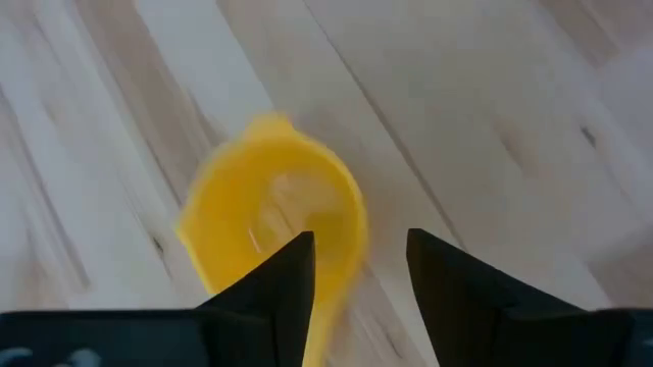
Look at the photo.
1. How far does the yellow measuring cup sit to either side of the jaws?
A. left 4 cm
B. right 4 cm
A. left 4 cm
2. Looking at this photo, what's the depth of the yellow measuring cup?
A. 13 cm
B. 18 cm
B. 18 cm
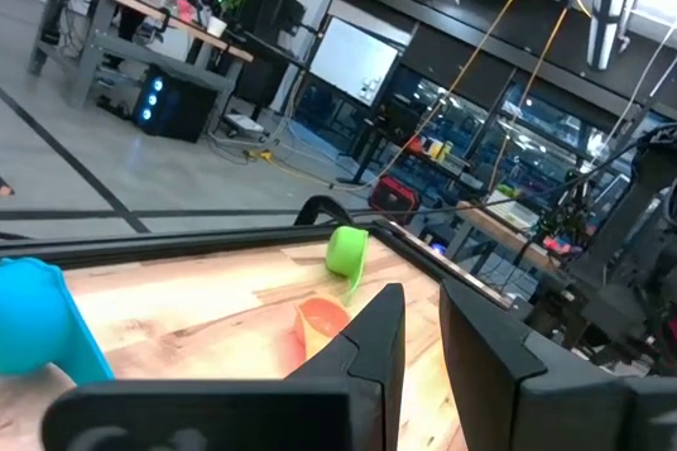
3. How far does the light blue cup sit to either side of the jaws?
A. right 21 cm
B. left 21 cm
B. left 21 cm
4. Looking at this photo, what's the depth of the light blue cup?
A. 23 cm
B. 13 cm
C. 38 cm
A. 23 cm
